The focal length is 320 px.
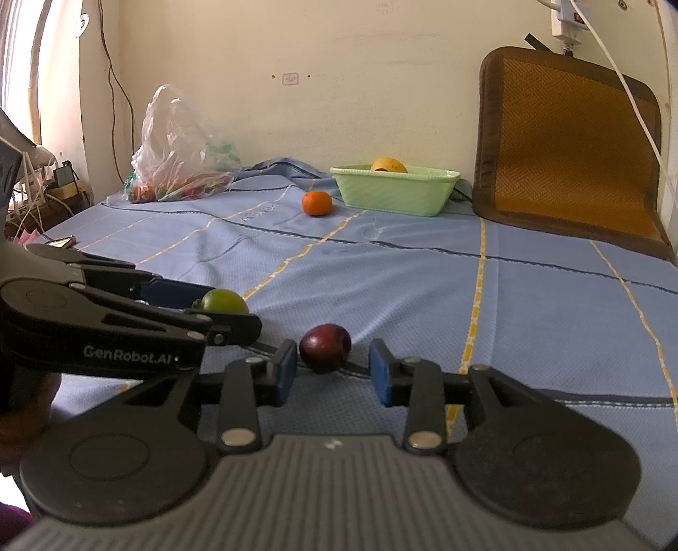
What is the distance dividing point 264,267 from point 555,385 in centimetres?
22.9

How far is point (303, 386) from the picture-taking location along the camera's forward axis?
0.144m

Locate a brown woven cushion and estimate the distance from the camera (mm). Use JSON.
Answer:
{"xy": [568, 148], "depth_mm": 368}

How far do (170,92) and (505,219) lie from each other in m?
0.571

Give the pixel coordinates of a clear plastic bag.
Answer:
(178, 157)

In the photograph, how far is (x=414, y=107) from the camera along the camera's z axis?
18.16 inches

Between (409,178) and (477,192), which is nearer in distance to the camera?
(409,178)

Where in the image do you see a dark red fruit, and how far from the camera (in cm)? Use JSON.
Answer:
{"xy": [325, 347], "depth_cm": 14.0}

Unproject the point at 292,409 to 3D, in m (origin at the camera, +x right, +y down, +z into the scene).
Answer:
(-0.019, 0.061, 0.136)

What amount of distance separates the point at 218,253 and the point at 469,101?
0.439 m

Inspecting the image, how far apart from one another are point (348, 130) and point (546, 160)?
34.5cm

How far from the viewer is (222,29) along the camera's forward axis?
0.489 meters

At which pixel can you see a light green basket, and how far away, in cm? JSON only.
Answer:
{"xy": [394, 190], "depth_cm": 37.9}

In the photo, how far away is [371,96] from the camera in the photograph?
1.567ft

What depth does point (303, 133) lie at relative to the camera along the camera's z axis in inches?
21.81

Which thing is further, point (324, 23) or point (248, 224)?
point (324, 23)

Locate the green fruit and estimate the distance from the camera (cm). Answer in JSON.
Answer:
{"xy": [224, 302], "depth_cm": 17.8}

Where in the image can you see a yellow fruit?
(389, 165)

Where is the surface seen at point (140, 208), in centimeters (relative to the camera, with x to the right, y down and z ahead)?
(-34.8, -12.5, 48.9)

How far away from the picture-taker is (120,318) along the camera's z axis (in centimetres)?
9.4

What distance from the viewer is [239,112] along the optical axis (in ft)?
1.884

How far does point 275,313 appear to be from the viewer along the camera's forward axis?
0.204m

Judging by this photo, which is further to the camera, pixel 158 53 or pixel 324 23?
pixel 158 53
